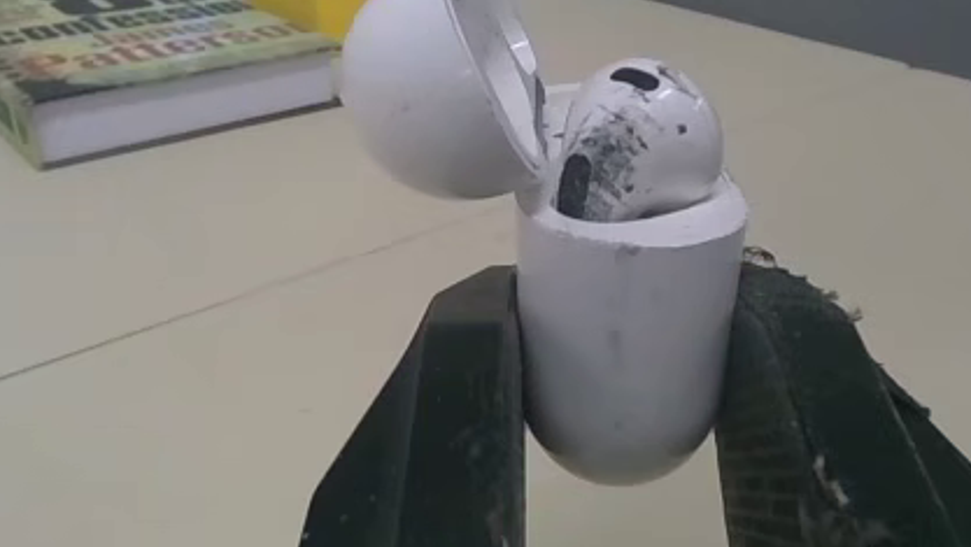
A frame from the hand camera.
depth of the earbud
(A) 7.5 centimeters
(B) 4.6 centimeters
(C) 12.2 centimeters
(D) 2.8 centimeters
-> A
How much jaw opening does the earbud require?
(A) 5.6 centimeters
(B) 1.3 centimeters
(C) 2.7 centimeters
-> B
